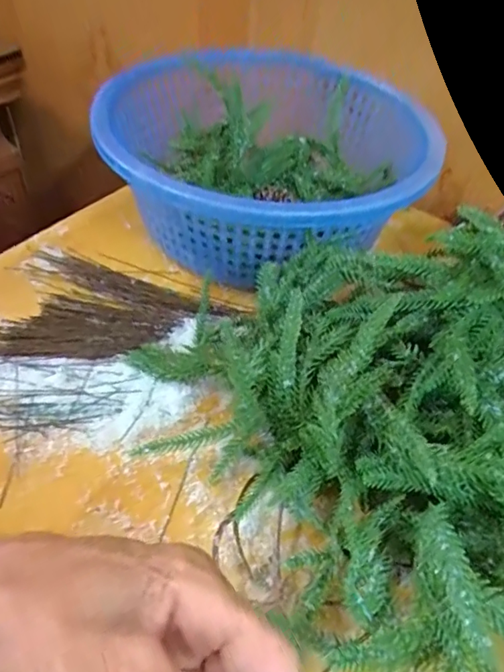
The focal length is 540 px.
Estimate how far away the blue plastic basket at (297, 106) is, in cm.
46.4
